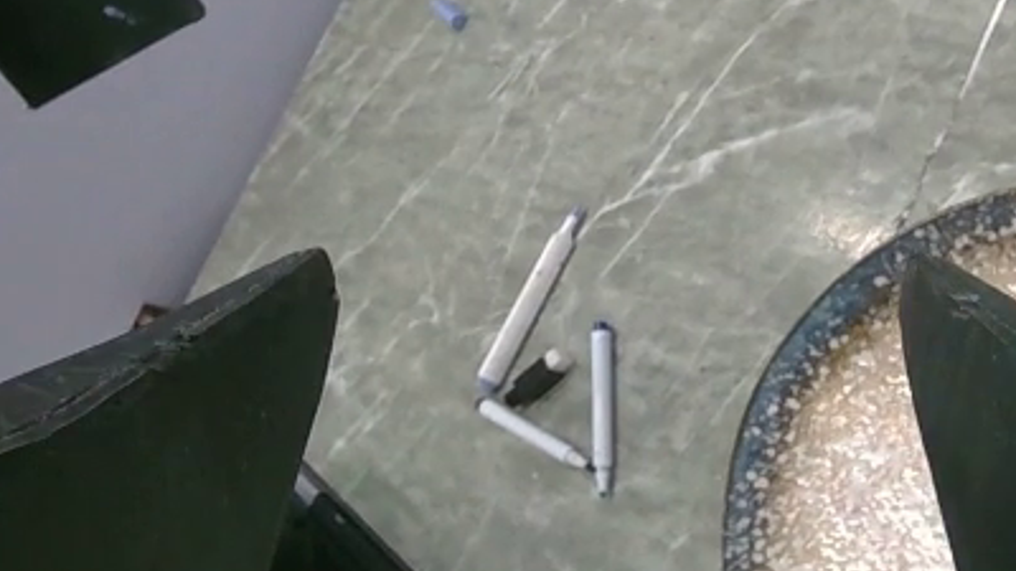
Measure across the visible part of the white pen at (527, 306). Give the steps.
Real span ≈ 11.4 cm
Opposite edges: (481, 394), (580, 208)
Span in pixels = √((580 − 481)² + (394 − 208)²) = 211 px
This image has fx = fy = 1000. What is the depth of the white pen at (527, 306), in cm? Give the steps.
Distance = focal length × real span / span in pixels = 1000 × 11.4 / 211 = 54.0 cm
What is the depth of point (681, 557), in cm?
44.4
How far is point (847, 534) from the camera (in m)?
0.396
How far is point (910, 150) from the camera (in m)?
0.451
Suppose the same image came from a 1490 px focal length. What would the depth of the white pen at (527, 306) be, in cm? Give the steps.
Distance = focal length × real span / span in pixels = 1490 × 11.4 / 211 = 80.5 cm
